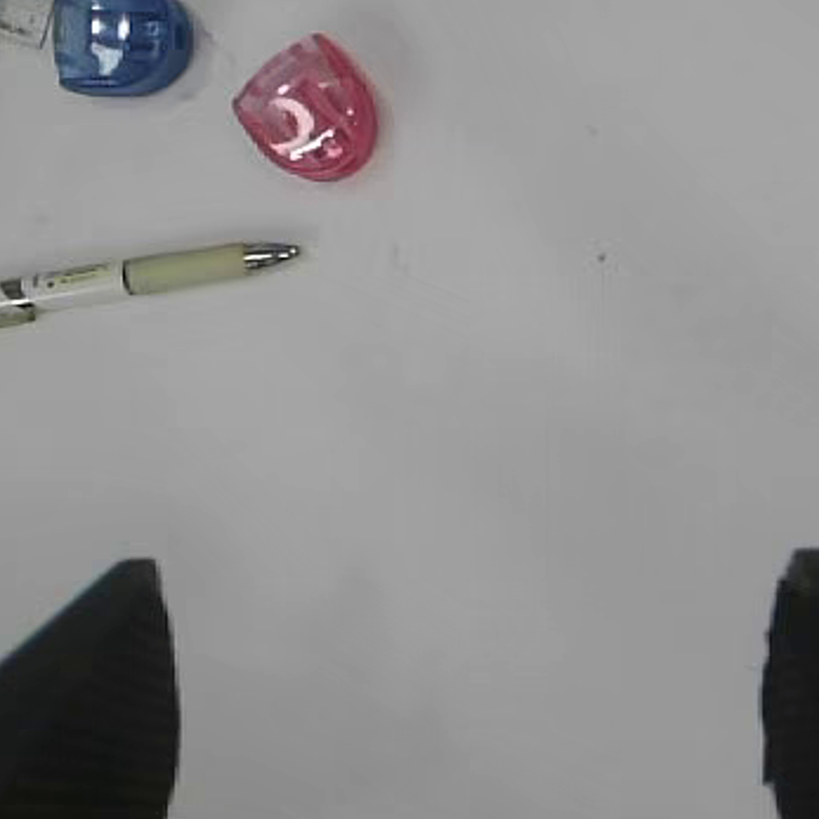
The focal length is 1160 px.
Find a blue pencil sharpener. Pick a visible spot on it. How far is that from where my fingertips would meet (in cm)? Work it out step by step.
Where the fingertips would meet: at (462, 587), depth ≈ 12.1 cm
Blue pencil sharpener: at (121, 29), depth ≈ 35.3 cm
Ahead = object depth - fingertip depth = 35.3 - 12.1 = 23.2 cm
Right of the fingertips ≈ -10.6 cm
Down from the fingertips ≈ -12.1 cm
Distance = √(ahead² + right² + down²) = √(23.2² + (-10.6)² + (-12.1)²) = 28.2 cm
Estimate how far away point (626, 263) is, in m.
0.354
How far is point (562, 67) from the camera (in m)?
0.354
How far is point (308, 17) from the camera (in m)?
0.364
